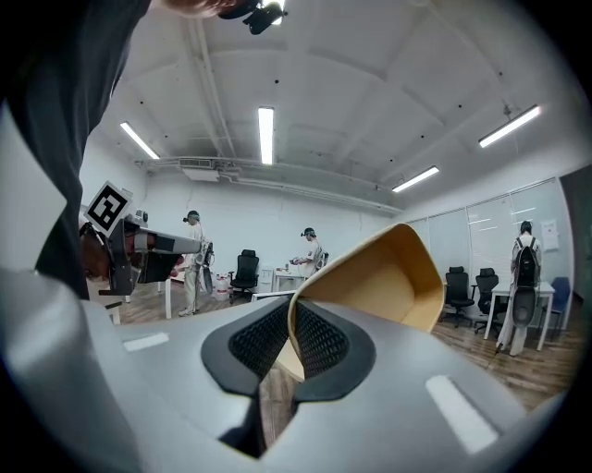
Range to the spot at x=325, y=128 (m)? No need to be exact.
2.64 meters, roughly.
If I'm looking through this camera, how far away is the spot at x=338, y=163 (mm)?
3656 millimeters.
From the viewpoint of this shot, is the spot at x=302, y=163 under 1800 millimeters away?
no
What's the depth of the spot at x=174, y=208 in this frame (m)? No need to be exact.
About 3.38 meters.
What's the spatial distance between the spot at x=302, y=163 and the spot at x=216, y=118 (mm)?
Roughly 2572 millimeters in a straight line.
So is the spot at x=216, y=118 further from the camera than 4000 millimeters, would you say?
no
